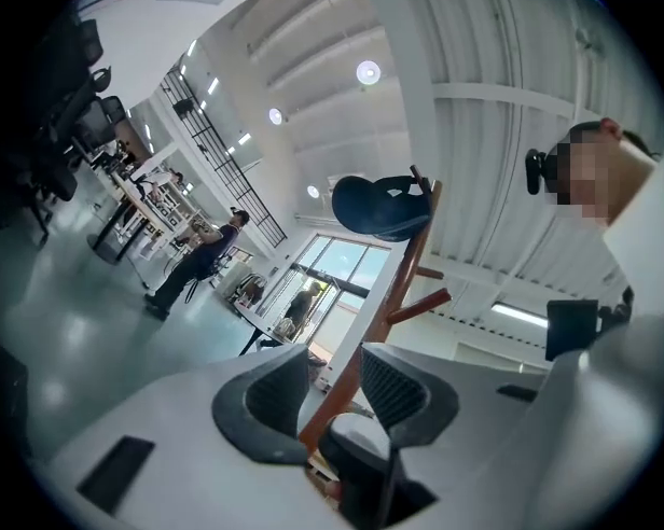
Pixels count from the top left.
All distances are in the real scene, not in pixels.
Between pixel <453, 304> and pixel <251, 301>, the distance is 586 cm.
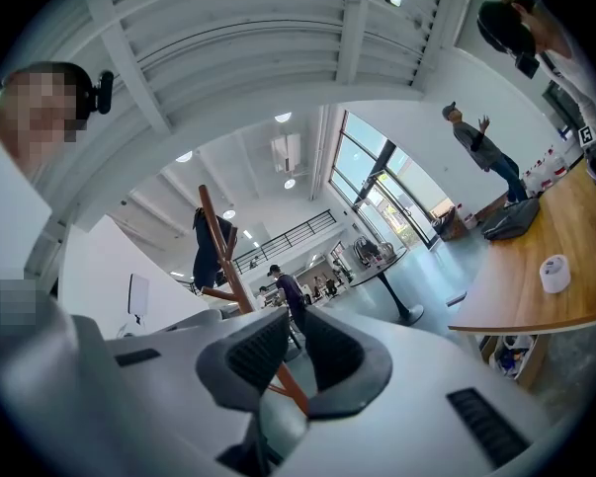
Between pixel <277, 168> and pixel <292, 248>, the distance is 362 cm.
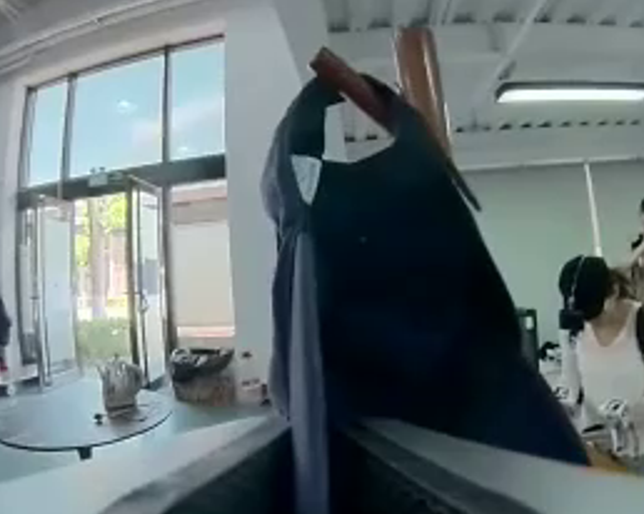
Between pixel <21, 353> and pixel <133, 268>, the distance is 260 cm.
